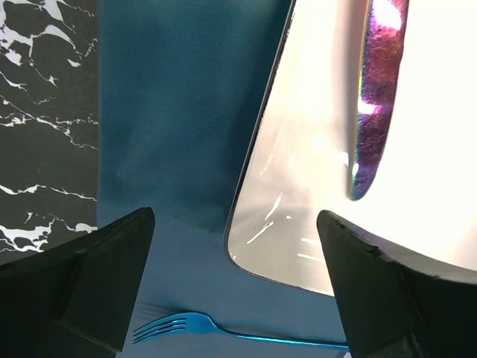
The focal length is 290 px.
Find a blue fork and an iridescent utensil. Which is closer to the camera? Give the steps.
Blue fork: pixel (191, 322), depth: about 22.3 cm
Iridescent utensil: pixel (386, 15), depth: about 11.1 cm
Comparison: 11.1 < 22.3
Closer to the camera: iridescent utensil
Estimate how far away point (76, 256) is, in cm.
8.6
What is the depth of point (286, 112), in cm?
13.0
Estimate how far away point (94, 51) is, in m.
0.144
